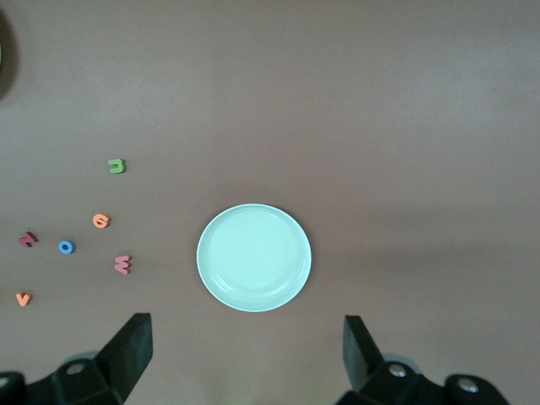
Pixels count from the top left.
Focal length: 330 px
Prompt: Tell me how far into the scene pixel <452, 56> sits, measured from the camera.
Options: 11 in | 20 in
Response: 20 in

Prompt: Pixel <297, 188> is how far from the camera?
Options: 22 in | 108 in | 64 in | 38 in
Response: 22 in

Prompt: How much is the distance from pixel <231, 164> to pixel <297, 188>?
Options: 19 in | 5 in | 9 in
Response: 5 in

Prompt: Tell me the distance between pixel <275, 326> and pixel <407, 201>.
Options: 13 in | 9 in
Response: 13 in

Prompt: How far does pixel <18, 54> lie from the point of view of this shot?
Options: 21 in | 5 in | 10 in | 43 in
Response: 21 in

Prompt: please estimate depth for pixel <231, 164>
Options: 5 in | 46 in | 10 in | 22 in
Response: 22 in

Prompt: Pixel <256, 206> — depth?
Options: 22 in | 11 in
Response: 22 in

